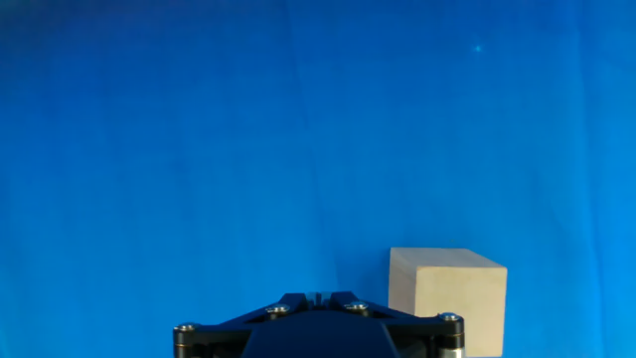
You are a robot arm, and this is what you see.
Query: I'd like to know the distance between the surface at 30,23 and the surface at 311,208. Report lengths in cm. Format: JSON
Result: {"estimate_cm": 22.7}
Query: Depth reading at the surface at 311,208 in cm? Format: JSON
Result: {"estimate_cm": 32.9}
Query: Quick one: depth of the surface at 30,23 in cm? Format: JSON
Result: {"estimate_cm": 29.8}
Query: What's the range from the camera to the surface at 2,46 in cm? Format: JSON
Result: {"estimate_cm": 29.8}
